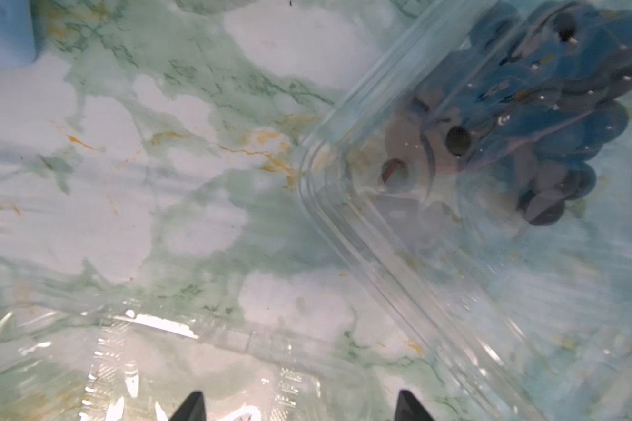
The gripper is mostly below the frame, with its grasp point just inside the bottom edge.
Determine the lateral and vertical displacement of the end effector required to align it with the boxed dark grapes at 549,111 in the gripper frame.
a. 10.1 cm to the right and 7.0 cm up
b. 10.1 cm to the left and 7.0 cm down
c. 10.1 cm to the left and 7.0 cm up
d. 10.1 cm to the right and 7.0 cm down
a. 10.1 cm to the right and 7.0 cm up
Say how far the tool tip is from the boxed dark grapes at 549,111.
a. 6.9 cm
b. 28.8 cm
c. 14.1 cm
c. 14.1 cm
